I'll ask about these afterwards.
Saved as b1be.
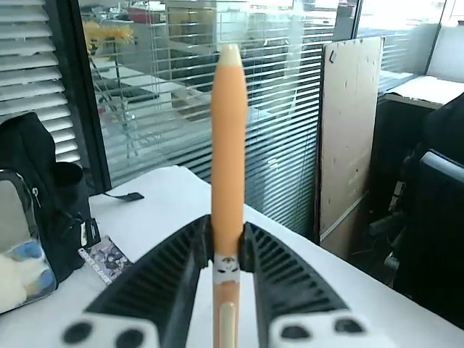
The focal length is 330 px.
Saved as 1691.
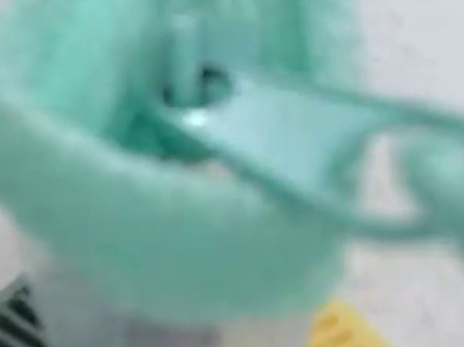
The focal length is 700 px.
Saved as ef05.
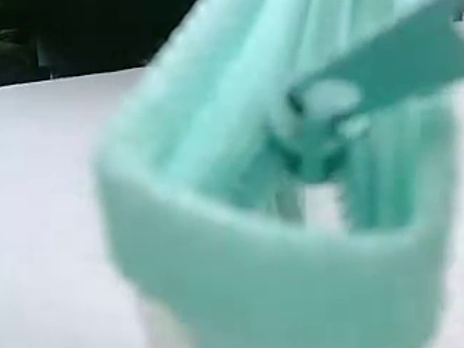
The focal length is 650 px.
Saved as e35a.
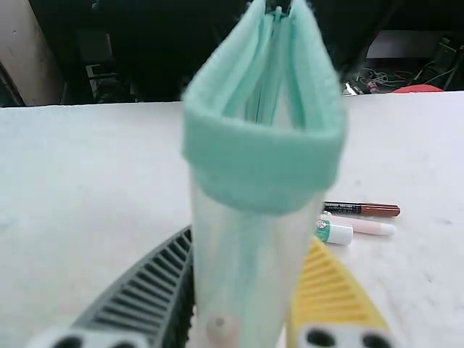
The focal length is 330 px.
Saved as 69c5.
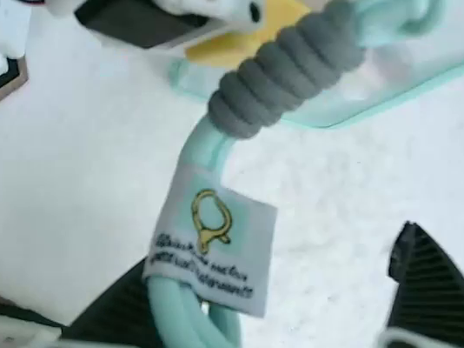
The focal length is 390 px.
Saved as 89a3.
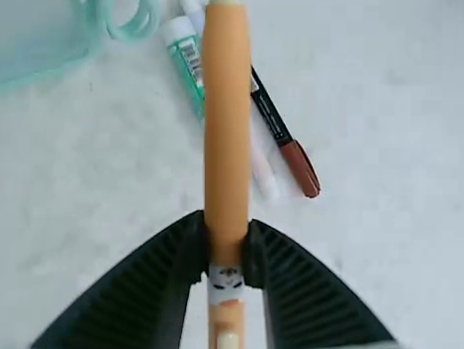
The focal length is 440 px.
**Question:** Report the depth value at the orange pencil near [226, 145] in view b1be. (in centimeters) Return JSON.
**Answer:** {"value_cm": 11.9}

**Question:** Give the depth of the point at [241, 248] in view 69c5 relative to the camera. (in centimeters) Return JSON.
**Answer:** {"value_cm": 10.6}

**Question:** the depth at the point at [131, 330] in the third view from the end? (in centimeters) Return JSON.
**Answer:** {"value_cm": 8.1}

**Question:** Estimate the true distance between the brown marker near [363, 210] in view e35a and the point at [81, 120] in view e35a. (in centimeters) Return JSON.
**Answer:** {"value_cm": 37.1}

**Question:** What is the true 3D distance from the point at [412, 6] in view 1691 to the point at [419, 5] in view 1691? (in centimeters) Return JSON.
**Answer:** {"value_cm": 0.5}

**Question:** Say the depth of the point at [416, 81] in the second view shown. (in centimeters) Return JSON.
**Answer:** {"value_cm": 34.3}

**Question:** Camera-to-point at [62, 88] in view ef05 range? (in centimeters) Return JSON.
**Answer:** {"value_cm": 46.5}

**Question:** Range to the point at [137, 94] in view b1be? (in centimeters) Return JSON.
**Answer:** {"value_cm": 71.0}

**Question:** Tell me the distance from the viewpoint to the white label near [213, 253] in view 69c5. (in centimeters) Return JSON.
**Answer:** {"value_cm": 10.1}

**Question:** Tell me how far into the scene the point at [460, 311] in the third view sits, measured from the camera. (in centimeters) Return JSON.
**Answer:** {"value_cm": 28.5}

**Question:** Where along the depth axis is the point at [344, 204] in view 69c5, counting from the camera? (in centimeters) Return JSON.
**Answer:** {"value_cm": 31.7}

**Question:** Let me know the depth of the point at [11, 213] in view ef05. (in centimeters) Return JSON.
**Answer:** {"value_cm": 37.3}

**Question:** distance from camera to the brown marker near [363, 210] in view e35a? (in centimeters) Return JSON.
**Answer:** {"value_cm": 31.7}

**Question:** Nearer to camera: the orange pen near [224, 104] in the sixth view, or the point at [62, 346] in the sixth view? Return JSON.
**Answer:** {"value": "point at [62, 346] in the sixth view"}

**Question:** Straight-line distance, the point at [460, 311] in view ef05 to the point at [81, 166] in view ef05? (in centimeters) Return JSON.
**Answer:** {"value_cm": 23.3}

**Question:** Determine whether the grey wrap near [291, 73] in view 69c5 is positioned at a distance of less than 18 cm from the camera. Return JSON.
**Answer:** {"value": true}

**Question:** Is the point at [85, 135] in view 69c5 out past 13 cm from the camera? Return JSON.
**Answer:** {"value": true}

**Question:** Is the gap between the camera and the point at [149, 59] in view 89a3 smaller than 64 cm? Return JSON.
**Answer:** {"value": true}

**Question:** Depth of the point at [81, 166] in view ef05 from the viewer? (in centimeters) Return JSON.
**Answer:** {"value_cm": 39.8}

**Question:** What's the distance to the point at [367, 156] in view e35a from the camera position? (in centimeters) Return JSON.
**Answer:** {"value_cm": 38.8}

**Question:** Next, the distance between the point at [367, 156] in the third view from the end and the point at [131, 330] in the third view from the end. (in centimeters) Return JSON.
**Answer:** {"value_cm": 36.3}

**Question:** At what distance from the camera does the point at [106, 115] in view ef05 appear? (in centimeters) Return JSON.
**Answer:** {"value_cm": 43.3}

